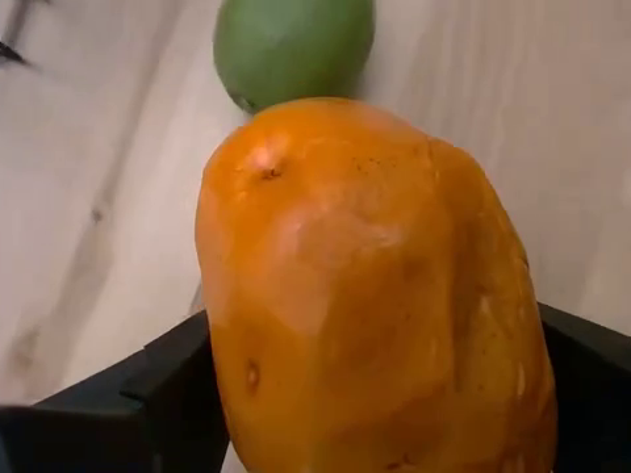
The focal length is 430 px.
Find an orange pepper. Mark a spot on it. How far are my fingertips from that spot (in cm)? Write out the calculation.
Where the fingertips would meet: at (370, 315), depth ≈ 11.0 cm
Orange pepper: at (367, 289), depth ≈ 6.1 cm
Ahead = object depth − fingertip depth = 6.1 − 11.0 = -4.9 cm
Right of the fingertips ≈ -0.5 cm
Down from the fingertips ≈ -1.2 cm
Straight-line distance = √(ahead² + right² + down²) = √((-4.9)² + (-0.5)² + (-1.2)²) = 5.1 cm
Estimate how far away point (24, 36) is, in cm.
15.2
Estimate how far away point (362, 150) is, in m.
0.07
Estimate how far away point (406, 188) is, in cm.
6.6
